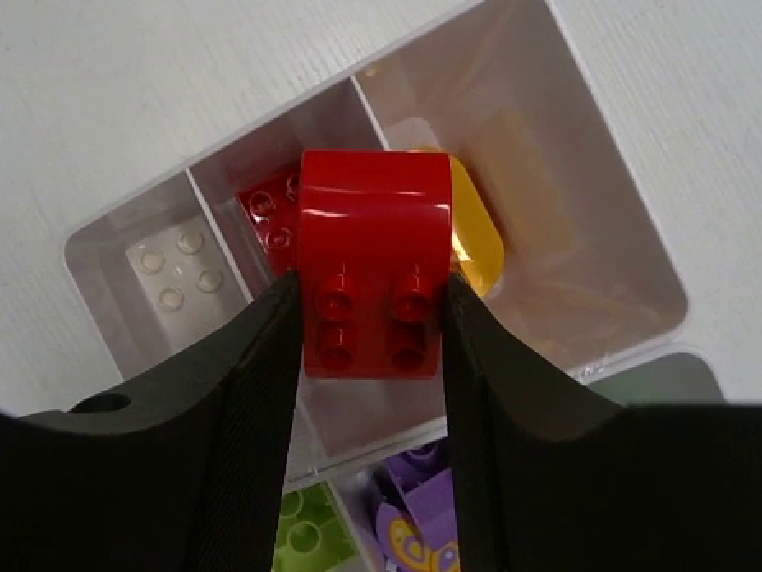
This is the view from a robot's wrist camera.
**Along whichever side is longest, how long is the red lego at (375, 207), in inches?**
Approximately 2.0 in.

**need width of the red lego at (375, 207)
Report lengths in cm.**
Approximately 3.1 cm.

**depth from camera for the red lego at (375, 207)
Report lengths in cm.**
Approximately 13.1 cm.

